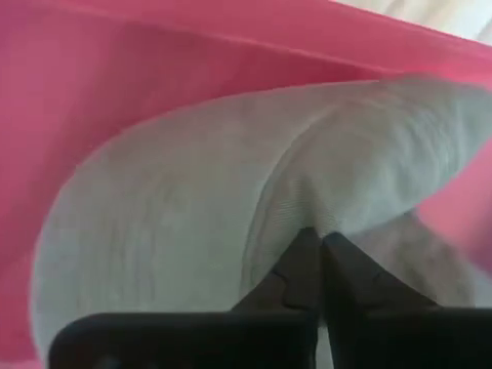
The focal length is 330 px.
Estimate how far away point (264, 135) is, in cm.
12.9
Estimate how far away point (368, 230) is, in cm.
11.7
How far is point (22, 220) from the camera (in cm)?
14.3
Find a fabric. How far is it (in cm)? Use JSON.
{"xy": [185, 205], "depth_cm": 12.6}
